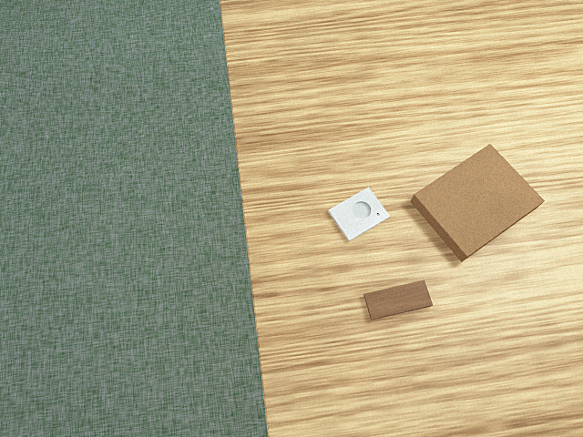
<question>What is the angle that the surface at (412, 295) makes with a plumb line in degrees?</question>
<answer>90°.</answer>
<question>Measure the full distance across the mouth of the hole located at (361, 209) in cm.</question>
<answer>2.7 cm.</answer>
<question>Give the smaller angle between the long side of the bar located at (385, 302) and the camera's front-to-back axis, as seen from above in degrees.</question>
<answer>78°.</answer>
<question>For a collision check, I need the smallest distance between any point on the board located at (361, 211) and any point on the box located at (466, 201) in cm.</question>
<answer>4.0 cm.</answer>
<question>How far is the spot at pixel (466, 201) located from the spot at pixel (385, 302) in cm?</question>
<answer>18.2 cm.</answer>
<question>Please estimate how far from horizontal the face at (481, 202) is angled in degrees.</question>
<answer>0°.</answer>
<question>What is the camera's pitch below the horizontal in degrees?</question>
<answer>68°.</answer>
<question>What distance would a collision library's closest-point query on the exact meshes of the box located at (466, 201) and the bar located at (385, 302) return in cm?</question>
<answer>6.1 cm.</answer>
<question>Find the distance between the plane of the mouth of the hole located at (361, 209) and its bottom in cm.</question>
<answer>0.5 cm.</answer>
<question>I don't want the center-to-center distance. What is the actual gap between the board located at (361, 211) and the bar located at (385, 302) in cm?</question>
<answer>7.7 cm.</answer>
